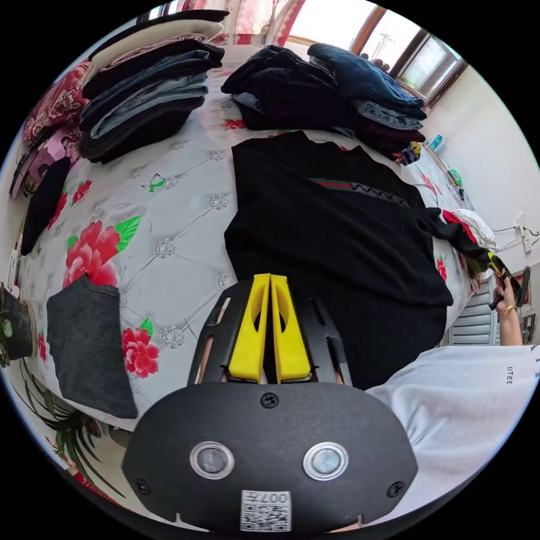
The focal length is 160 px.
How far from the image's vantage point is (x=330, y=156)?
0.343m

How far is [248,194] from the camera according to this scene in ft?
0.839

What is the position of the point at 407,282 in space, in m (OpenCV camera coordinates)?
(0.300, 0.026, 0.270)

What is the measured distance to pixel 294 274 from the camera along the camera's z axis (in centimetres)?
24.0

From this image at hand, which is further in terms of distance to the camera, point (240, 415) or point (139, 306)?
point (139, 306)

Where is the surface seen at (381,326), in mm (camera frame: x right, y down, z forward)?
(204, 102, 241)

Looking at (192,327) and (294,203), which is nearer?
(192,327)

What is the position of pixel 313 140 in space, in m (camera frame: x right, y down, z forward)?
(0.123, -0.380, 0.369)

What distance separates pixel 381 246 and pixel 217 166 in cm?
37.9

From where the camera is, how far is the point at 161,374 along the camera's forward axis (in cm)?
17.5

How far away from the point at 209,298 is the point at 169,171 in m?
0.288

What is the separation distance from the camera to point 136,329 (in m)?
0.188

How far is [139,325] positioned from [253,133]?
0.501 m

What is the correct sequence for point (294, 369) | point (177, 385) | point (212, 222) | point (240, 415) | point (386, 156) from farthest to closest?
point (386, 156) → point (212, 222) → point (177, 385) → point (294, 369) → point (240, 415)

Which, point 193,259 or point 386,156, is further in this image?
point 386,156

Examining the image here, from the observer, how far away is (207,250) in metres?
0.239

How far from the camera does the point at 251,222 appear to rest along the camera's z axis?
0.237 metres

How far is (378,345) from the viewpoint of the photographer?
231mm

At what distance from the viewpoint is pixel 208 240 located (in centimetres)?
24.4

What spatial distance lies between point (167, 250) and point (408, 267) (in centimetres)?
48.3

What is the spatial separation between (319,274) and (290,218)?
102 mm

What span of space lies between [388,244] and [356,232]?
92 mm

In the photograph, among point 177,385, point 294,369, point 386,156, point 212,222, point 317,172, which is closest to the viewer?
point 294,369
